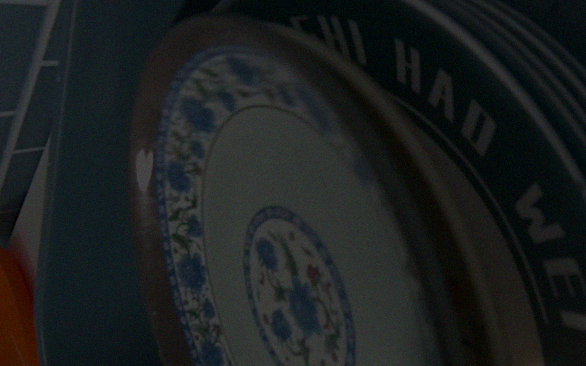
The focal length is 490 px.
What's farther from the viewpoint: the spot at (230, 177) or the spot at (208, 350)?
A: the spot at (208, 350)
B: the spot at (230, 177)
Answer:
A
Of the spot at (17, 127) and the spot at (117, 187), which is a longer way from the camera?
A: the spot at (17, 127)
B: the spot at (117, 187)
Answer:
A
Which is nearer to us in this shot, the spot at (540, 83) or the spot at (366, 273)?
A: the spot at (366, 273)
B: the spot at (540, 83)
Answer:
B
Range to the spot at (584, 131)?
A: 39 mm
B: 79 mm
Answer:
B
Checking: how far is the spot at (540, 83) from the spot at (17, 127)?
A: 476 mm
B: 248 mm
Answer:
A
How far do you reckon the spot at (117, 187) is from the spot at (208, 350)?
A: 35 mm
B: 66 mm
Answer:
B
